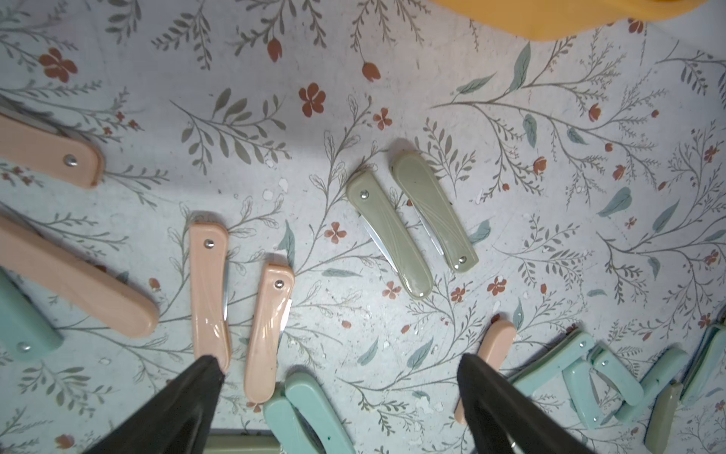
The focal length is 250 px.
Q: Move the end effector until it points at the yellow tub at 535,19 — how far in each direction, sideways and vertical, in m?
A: right 0.102 m, up 0.118 m
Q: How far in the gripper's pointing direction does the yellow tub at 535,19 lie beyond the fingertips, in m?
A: roughly 0.104 m
